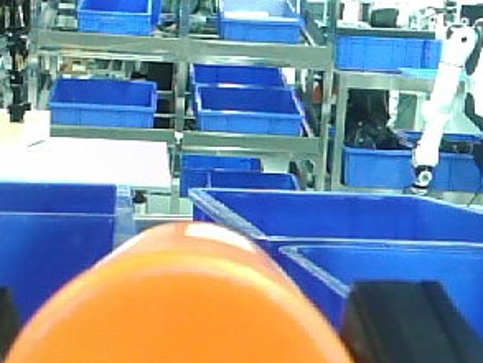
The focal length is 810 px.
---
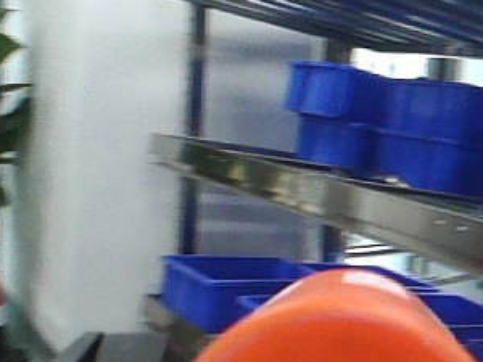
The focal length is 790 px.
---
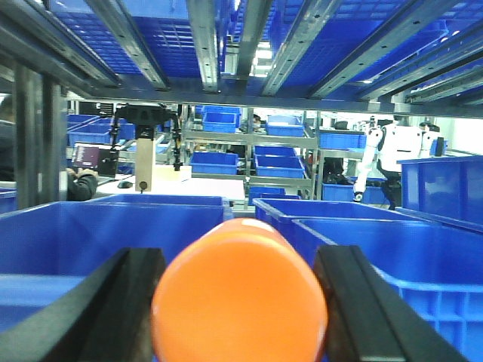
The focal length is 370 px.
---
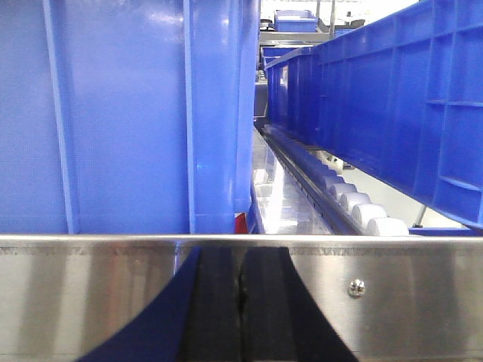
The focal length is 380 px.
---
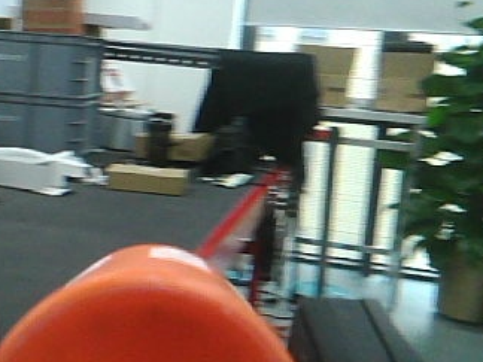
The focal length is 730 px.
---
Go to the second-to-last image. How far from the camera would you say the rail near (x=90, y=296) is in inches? Estimated at 8.5 inches.
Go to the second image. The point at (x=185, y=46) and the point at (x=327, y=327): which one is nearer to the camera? It looks like the point at (x=327, y=327) is nearer.
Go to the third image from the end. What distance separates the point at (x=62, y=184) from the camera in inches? Roughly 39.1 inches.
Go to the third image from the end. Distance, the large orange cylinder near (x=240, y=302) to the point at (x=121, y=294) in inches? The distance is about 1.2 inches.
